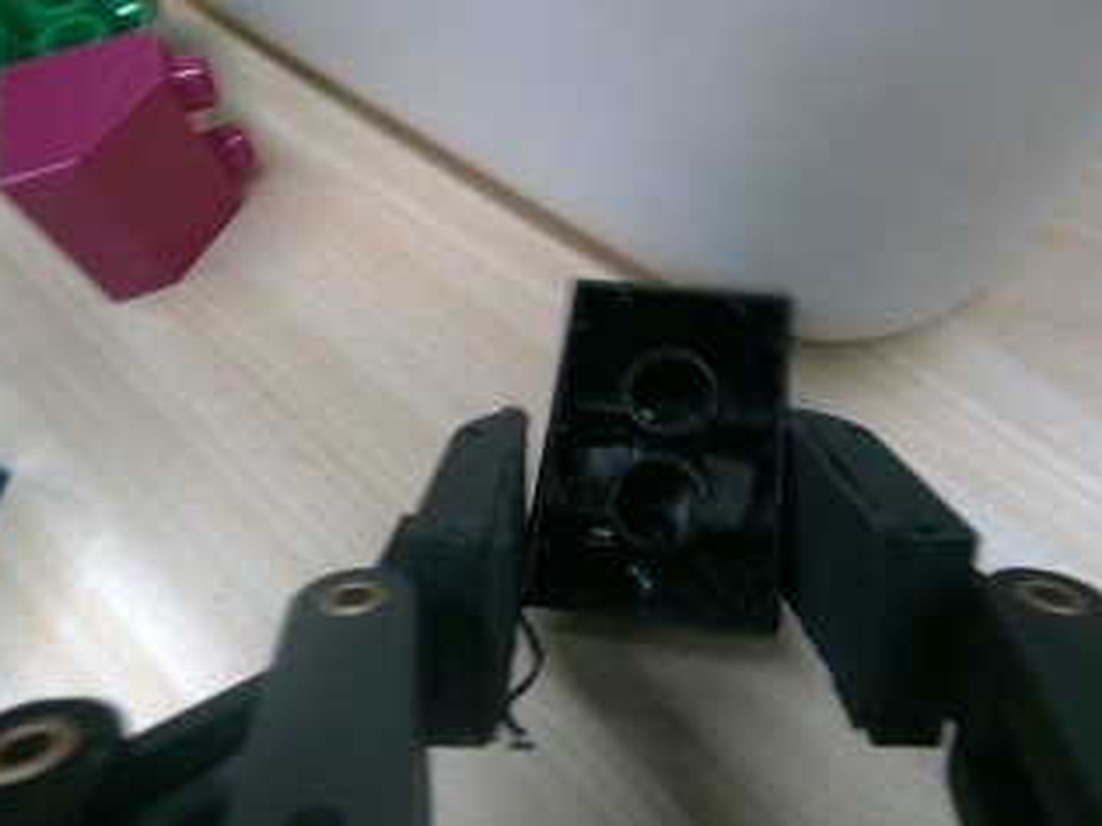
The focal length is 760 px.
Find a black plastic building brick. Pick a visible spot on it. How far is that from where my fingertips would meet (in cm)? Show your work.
Where the fingertips would meet: pixel (650, 463), depth ≈ 11.2 cm
Black plastic building brick: pixel (655, 516), depth ≈ 9.2 cm
Ahead = object depth − fingertip depth = 9.2 − 11.2 = -2.0 cm
Right of the fingertips ≈ -0.1 cm
Down from the fingertips ≈ 0.5 cm
Total distance = √(ahead² + right² + down²) = √((-2.0)² + (-0.1)² + 0.5²) = 2.1 cm
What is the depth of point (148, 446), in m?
0.134
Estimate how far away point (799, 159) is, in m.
0.088
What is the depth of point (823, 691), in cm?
10.8
